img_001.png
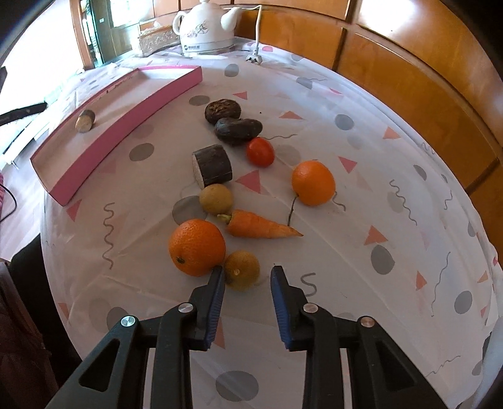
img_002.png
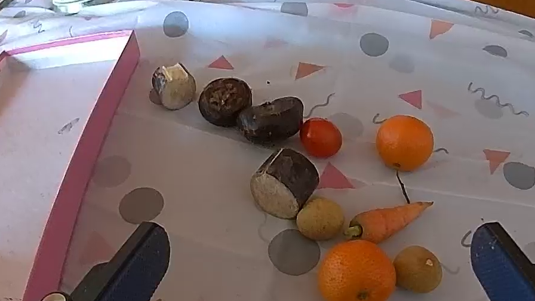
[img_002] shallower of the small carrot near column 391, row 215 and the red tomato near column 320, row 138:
The small carrot
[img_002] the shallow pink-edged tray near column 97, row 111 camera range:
24.5 centimetres
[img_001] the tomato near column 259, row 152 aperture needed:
2.8 centimetres
